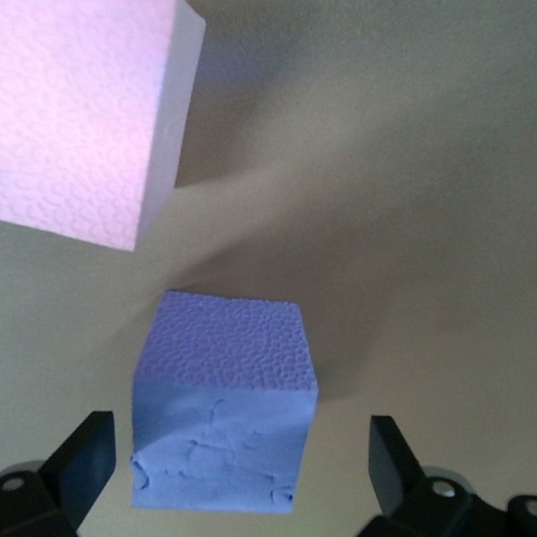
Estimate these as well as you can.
**If the image were wrongly displayed as its mirror image, which way would one look from the purple block near 223,415 to find the pink block near 43,113, left or right?**
right

**Quick one: tapping the pink block near 43,113 to move it nearer the purple block near 223,415. right or left side, as seen in the image?**
left

**Which of the pink block near 43,113 or the purple block near 223,415 sits with a smaller gap to the image's upper border?**
the pink block

**If you slide a sheet of paper down over the printed photo from its top edge, which of the pink block near 43,113 or the purple block near 223,415 gets hidden first?**
the pink block

